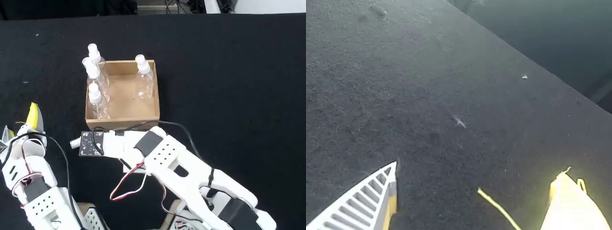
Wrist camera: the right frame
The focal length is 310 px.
### Of the two, the spot at column 608, row 159 and the spot at column 503, row 164, which one is farther back?
spot at column 608, row 159

### Of the two, the black tabletop at pixel column 361, row 63 and the spot at column 329, row 161, which one is farther back?
black tabletop at pixel column 361, row 63

### Of the two, the spot at column 491, row 110 and the spot at column 470, row 177, which one is farther back?
spot at column 491, row 110

### Of the two, the spot at column 459, row 222 and the spot at column 409, row 105, which one is farther back?
spot at column 409, row 105

### Measure the straight-line distance from the spot at column 409, row 105 to the black tabletop at pixel column 361, row 63. Measure in meters. Digits only.
0.07

